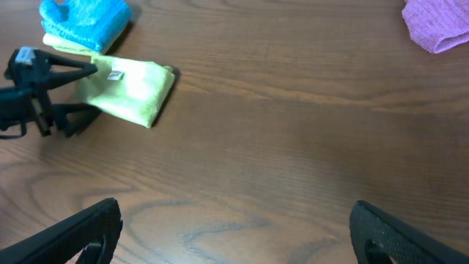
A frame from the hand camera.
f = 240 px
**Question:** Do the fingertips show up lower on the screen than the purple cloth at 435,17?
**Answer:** yes

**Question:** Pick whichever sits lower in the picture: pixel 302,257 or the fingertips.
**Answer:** pixel 302,257

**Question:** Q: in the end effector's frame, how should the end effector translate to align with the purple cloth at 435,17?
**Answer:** right: 295 millimetres; up: 78 millimetres

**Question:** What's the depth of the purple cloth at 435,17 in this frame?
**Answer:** 345 millimetres

